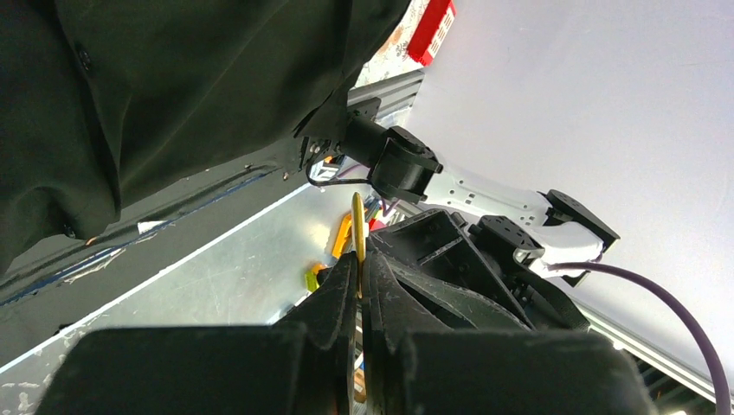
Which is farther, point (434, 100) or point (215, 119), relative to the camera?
point (434, 100)

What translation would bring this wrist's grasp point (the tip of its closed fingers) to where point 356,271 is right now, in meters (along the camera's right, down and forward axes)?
(-0.002, 0.000, -0.034)

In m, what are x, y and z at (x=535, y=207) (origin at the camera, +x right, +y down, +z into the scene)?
(0.238, -0.005, 0.530)

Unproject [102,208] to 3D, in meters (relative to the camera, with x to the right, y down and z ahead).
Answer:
(-0.151, -0.002, 0.208)

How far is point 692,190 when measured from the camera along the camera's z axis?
0.640 m

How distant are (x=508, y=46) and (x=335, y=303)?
73.0cm

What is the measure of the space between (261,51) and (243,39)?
0.042m

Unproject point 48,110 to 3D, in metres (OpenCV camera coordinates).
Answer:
(-0.141, -0.045, 0.162)

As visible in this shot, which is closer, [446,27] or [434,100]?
[446,27]

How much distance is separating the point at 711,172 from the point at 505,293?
0.649m

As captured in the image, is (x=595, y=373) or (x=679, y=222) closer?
(x=595, y=373)

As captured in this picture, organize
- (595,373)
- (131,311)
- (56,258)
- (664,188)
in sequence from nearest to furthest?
1. (595,373)
2. (56,258)
3. (131,311)
4. (664,188)

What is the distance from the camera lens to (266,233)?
0.518m

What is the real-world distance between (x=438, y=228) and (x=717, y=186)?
670 mm

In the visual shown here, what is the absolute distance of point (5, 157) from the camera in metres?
0.149

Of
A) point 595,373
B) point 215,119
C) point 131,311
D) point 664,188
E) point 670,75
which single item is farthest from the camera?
point 664,188

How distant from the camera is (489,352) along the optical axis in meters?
0.032

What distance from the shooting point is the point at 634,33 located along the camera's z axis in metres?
0.592

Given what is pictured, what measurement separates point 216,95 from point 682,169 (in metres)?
0.743

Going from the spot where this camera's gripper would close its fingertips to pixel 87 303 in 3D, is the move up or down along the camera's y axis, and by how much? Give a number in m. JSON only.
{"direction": "down", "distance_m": 0.056}

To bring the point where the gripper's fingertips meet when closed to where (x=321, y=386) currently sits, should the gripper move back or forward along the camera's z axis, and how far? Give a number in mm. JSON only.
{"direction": "back", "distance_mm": 98}

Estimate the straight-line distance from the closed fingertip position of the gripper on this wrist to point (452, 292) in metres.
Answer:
0.069

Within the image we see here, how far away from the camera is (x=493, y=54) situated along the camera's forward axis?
700mm

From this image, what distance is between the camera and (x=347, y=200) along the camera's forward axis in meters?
0.768

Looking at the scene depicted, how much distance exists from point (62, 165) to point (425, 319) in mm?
184

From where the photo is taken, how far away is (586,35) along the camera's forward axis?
0.622m

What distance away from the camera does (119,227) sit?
288 mm
